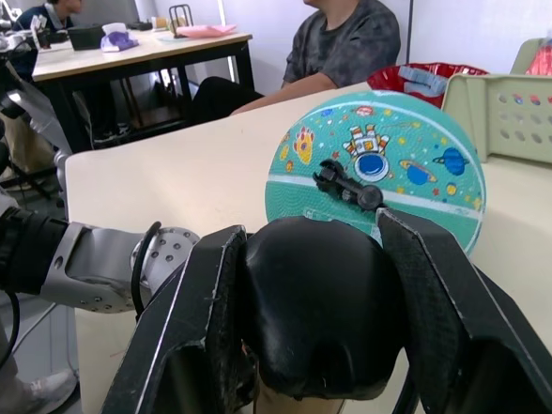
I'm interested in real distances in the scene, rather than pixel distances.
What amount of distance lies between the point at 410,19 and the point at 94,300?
947mm

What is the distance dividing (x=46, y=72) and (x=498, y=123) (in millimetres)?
1401

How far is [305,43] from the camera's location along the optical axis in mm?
1253

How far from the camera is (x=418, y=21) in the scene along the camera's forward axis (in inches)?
34.49

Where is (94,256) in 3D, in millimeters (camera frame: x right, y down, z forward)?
(-135, 37, 267)

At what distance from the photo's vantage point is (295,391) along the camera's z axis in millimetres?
66

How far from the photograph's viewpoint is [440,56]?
846 millimetres

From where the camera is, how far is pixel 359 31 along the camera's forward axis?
1012 millimetres

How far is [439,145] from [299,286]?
0.652ft

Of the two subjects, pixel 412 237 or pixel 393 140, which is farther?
pixel 393 140

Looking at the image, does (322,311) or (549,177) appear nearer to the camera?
(322,311)

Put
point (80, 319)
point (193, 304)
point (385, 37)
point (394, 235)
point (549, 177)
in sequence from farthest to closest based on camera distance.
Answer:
point (385, 37)
point (549, 177)
point (80, 319)
point (394, 235)
point (193, 304)

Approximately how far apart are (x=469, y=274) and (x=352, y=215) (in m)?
0.172

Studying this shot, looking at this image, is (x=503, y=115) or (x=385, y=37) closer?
(x=503, y=115)

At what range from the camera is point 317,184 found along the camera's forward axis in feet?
0.791

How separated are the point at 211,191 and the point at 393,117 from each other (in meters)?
0.297

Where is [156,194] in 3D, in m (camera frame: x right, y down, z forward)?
(-0.163, -0.017, 0.492)

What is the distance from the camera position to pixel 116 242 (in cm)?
27.6

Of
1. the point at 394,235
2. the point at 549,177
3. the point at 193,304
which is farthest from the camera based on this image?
the point at 549,177

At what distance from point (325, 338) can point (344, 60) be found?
1065 mm

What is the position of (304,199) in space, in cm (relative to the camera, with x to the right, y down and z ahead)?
(1.9, -0.5, 25.4)

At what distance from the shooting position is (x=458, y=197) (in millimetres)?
235

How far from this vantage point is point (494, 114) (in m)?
0.465
